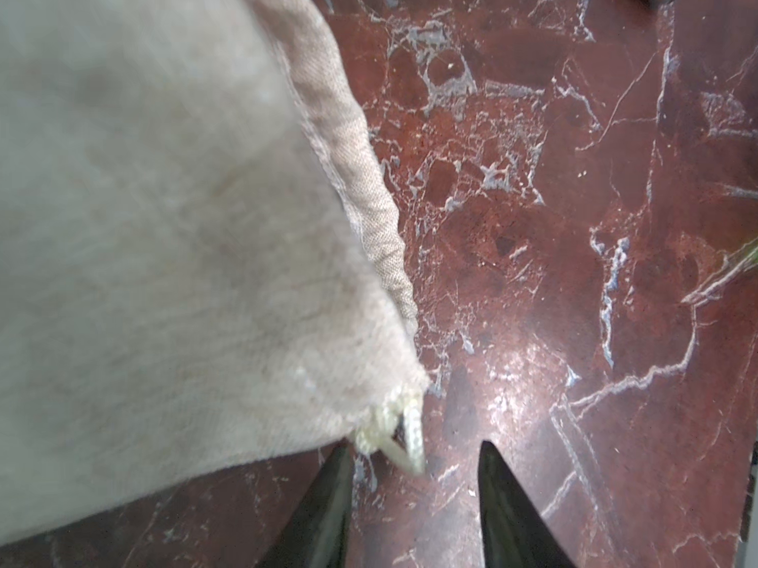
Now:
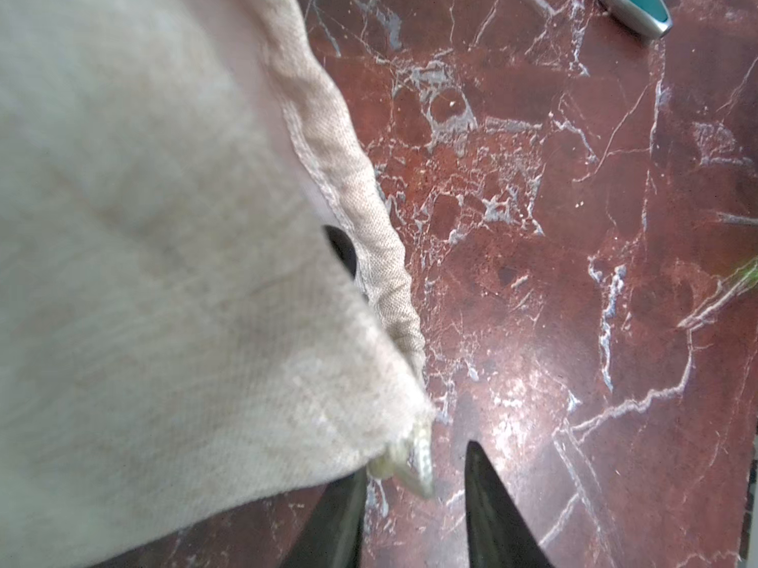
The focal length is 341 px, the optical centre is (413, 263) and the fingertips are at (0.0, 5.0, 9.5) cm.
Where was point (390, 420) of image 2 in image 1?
[375, 376]
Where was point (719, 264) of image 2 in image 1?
[726, 238]
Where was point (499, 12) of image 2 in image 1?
out of view
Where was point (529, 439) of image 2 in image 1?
[526, 415]
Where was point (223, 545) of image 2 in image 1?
[203, 519]
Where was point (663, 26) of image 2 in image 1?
out of view
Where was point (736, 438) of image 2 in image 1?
[740, 417]
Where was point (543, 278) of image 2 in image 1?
[543, 249]
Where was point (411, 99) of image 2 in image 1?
[408, 60]
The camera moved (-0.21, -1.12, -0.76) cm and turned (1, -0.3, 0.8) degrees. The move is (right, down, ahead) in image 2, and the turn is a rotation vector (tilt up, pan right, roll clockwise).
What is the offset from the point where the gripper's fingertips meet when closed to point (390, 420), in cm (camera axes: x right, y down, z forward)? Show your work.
In image 1: (375, 376)
Lens distortion: small
Without the rotation = (375, 376) rotated by (-1, 0.3, -0.8) degrees = (378, 383)
Disparity in y = 383 − 420 = -37 px
Pixels from centre = 383 − 263 = 120 px
Depth = (focal length × move down − pixels from centre × move ahead) ÷ disparity = (341 × (-1.12) − 120 × (-0.76)) ÷ (-37) = (-381.92 − (-91.2)) ÷ (-37) = -290.72 ÷ (-37) = 7.9 cm
Right of the camera ≈ -0.5 cm
Down from the camera ≈ 3.4 cm
From the fingertips = (right, down, depth) − fingertips = (-0.5, 3.4, 7.9) − (0.0, 5.0, 9.5) = (-0.5, -1.6, -1.6) cm
Would closing now pinch that exact spot? no
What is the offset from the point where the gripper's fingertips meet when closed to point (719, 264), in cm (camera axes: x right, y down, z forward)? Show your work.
In image 1: (726, 238)
Lens distortion: small, but non-square pixels can throw off triangulation
Depth by eye ≈ 17.8 cm
Right of the camera = (x − centre x) × depth ÷ focal length = (719 − 413) × 17.8 ÷ 341 = 16.0 cm
Down from the camera = (y − centre y) × depth ÷ focal length = (264 − 263) × 17.8 ÷ 341 = 0.1 cm
From the fingertips = (right, down, depth) − fingertips = (16.0, 0.1, 17.8) − (0.0, 5.0, 9.5) = (16.0, -4.9, 8.3) cm
Would closing now pinch that exact spot? no
